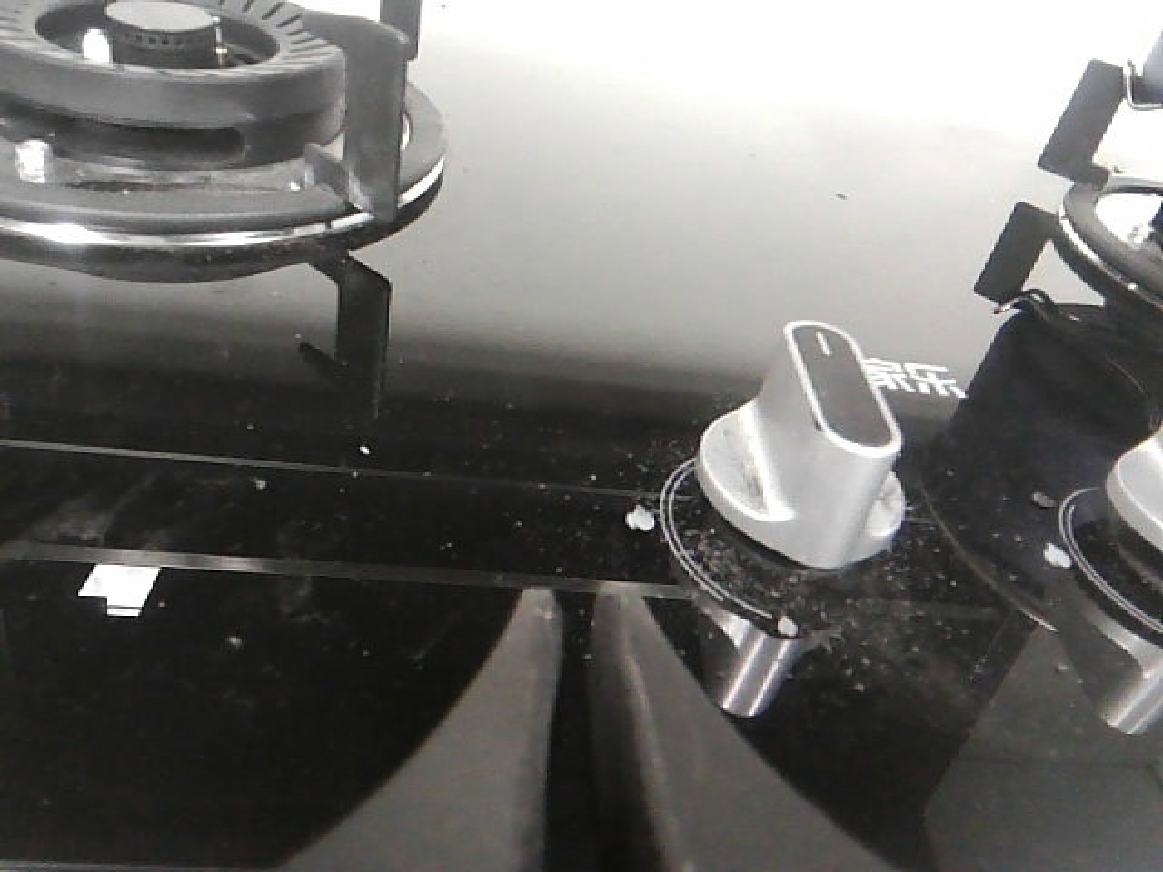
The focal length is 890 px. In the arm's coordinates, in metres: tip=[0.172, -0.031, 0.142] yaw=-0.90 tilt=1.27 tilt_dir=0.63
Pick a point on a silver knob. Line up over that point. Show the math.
Silver knob: at (796, 464)
Where the gripper would land: (538, 793)
Gap right in the picture: about 0.044 m
Gap up in the picture: about 0.056 m
Picture right, in the arm's axes = (cos(yaw), sin(yaw)) = (cos(-0.90), sin(-0.90)) = (0.622, -0.783)
Picture up, in the arm's axes = (-sin(yaw), cos(yaw)) = (0.783, 0.622)
Move = gap right * picture right + gap up * picture up = 0.044 * (0.622, -0.783) + 0.056 * (0.783, 0.622) = (0.071, 0.000) m
New position = tip + move = (0.172, -0.031) + (0.071, 0.000) = (0.243, -0.031) m
Distance to move = sqrt(0.071^2 + 0.000^2) = 0.071 m
Lined up before moving (within 0.02 m)? 0.071 >= 0.02, so no
